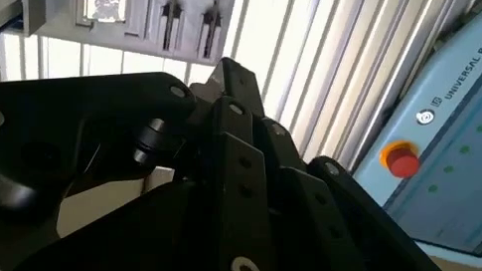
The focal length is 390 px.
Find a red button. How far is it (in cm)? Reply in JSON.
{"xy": [403, 163], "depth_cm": 37.6}
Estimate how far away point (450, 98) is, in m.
0.365
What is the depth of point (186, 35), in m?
0.354
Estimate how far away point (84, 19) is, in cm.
33.6
